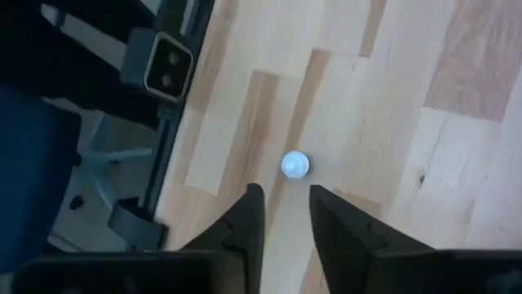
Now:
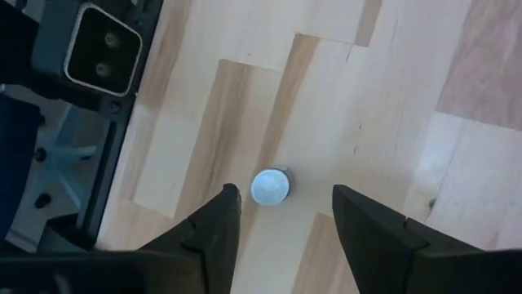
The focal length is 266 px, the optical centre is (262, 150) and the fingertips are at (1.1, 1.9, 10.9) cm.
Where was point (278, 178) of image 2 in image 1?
[301, 159]
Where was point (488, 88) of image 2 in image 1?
[464, 88]
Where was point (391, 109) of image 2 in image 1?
[389, 106]
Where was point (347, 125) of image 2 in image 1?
[353, 119]
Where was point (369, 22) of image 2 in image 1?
[370, 39]
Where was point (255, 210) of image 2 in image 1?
[283, 181]
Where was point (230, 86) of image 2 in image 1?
[261, 91]
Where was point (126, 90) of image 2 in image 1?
[181, 94]
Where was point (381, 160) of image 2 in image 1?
[381, 146]
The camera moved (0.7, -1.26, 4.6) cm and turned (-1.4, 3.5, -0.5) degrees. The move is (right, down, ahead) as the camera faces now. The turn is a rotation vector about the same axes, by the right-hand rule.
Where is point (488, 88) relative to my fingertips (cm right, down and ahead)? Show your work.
Same point in image 1: (464, 88)
Lens distortion: small
With the camera's turn undone = (464, 88) rotated by (1.4, -3.5, 0.5) degrees = (441, 86)
Shift in x = 441 - 488 = -47 px
Pixels from centre = 441 - 262 = 179 px
Depth = (focal length * move right - pixels from centre * move ahead) / shift = (266 * 0.7 - 179 * 4.6) / (-47) = (186.2 - 823.4) / (-47) = -637.2 / (-47) = 13.6 cm
Right of the camera = (x - centre x) * depth / focal length = (488 - 262) * 13.6 / 266 = 11.6 cm
Down from the camera = (y - centre y) * depth / focal length = (88 - 150) * 13.6 / 266 = -3.2 cm
Offset = (right, down, depth) - fingertips = (11.6, -3.2, 13.6) - (1.1, 1.9, 10.9) = (10.5, -5.1, 2.7) cm
If I closed now, would that point be between the fingertips? no
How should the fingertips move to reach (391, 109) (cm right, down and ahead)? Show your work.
Same point in image 1: (389, 106)
Lens distortion: small
With the camera's turn undone = (389, 106) rotated by (1.4, -3.5, 0.5) degrees = (370, 102)
Shift in x = 370 - 391 = -21 px
Pixels from centre = 370 - 262 = 108 px
Depth = (focal length * move right - pixels from centre * move ahead) / shift = (266 * 0.7 - 108 * 4.6) / (-21) = (186.2 - 496.8) / (-21) = -310.6 / (-21) = 14.8 cm
Right of the camera = (x - centre x) * depth / focal length = (391 - 262) * 14.8 / 266 = 7.2 cm
Down from the camera = (y - centre y) * depth / focal length = (109 - 150) * 14.8 / 266 = -2.3 cm
Offset = (right, down, depth) - fingertips = (7.2, -2.3, 14.8) - (1.1, 1.9, 10.9) = (6.1, -4.2, 3.9) cm
If I closed now, would that point be between the fingertips? no
